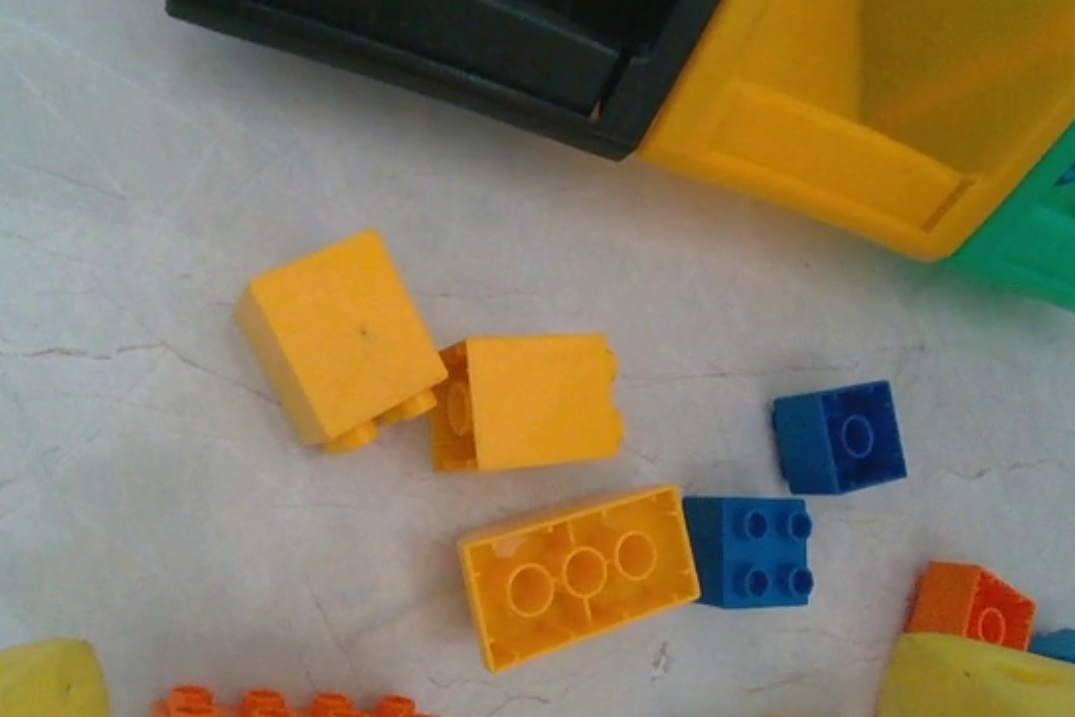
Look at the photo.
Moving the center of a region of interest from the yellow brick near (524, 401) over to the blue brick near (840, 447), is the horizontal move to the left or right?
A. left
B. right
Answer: B
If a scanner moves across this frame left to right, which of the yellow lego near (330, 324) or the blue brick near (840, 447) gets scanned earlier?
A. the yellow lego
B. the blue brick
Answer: A
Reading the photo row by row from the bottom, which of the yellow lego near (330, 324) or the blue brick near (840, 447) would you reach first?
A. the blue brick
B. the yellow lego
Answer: A
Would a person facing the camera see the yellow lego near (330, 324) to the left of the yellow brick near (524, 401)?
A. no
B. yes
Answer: A
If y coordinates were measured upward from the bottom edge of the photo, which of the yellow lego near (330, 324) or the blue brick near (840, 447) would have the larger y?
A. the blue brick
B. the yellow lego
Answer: B
